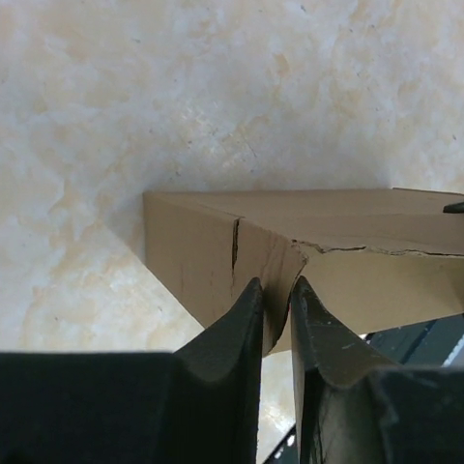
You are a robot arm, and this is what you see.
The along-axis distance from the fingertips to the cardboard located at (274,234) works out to 1.3 cm.
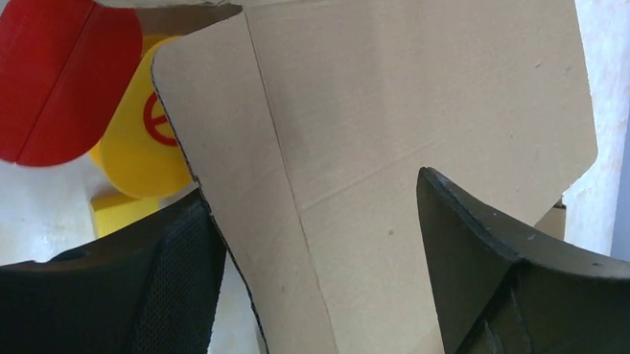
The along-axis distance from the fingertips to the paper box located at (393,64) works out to 7.0 cm.
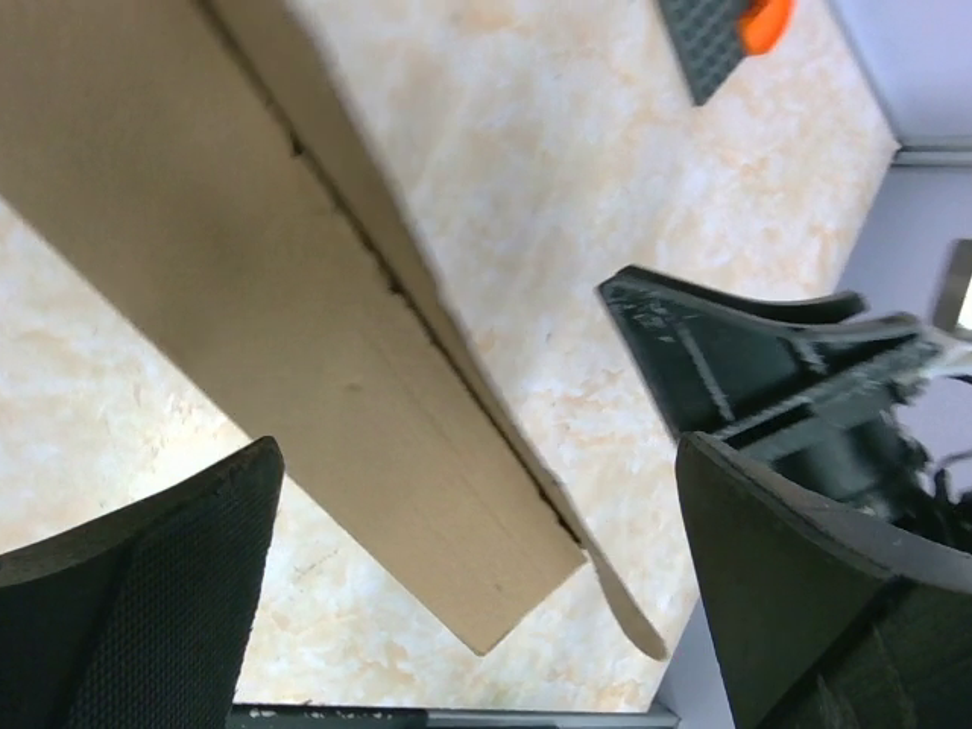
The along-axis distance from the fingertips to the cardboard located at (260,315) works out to 4.0 cm.
